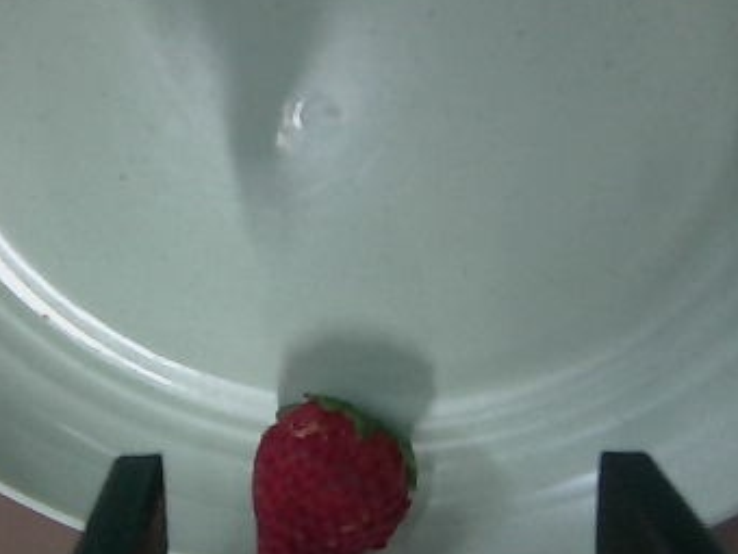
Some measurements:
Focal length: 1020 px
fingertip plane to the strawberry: 26 mm
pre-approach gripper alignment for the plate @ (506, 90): Right: 19 mm, up: 62 mm
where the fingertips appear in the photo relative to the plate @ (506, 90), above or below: Below
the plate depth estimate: 156 mm
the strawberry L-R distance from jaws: Left: 8 mm
